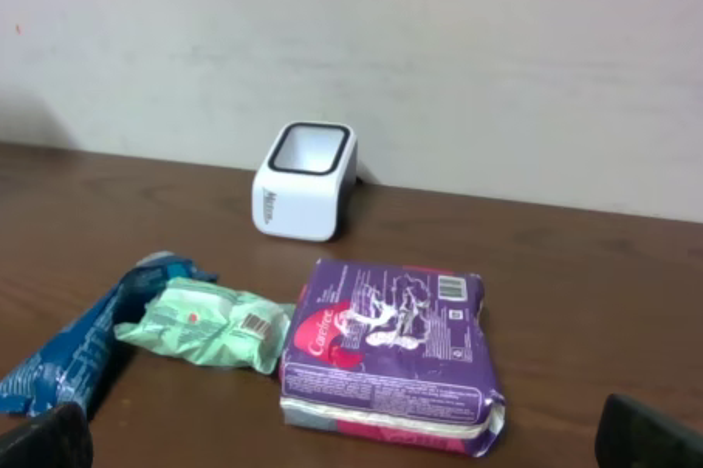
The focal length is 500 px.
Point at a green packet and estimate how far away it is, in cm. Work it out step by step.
Pixel: (214, 326)
Opposite edges: (193, 363), (212, 284)
Apparent size = √((212 − 193)² + (363 − 284)²) = 81 px
Physical size ≈ 5.9 cm
Depth = focal length × physical size ÷ apparent size = 500 × 5.9 ÷ 81 = 36.4 cm
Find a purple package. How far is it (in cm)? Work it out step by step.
Pixel: (387, 372)
Opposite edges: (288, 343), (491, 367)
Apparent size = √((491 − 288)² + (367 − 343)²) = 204 px
Physical size ≈ 11.4 cm
Depth = focal length × physical size ÷ apparent size = 500 × 11.4 ÷ 204 = 27.9 cm
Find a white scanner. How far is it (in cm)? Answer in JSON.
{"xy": [304, 178], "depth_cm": 47.7}
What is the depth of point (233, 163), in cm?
67.6
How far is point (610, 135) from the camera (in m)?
0.515
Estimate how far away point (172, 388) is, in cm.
33.2
